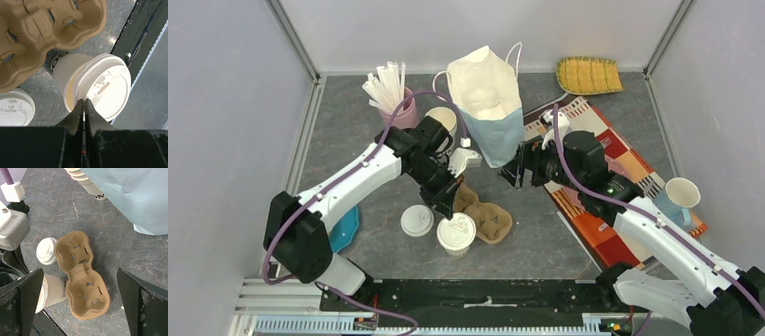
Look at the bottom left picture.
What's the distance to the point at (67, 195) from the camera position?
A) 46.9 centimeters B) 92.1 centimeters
A
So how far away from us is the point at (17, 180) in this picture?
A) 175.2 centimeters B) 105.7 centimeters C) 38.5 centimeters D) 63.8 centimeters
D
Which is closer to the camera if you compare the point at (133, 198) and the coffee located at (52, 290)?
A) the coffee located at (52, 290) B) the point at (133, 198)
B
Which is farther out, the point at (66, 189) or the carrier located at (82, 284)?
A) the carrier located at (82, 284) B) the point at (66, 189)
B
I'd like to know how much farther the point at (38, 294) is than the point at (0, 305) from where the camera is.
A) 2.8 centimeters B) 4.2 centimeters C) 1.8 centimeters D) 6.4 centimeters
D
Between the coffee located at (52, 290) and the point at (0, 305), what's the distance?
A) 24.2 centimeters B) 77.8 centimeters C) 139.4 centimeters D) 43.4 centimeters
A
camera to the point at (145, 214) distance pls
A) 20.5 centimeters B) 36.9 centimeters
A
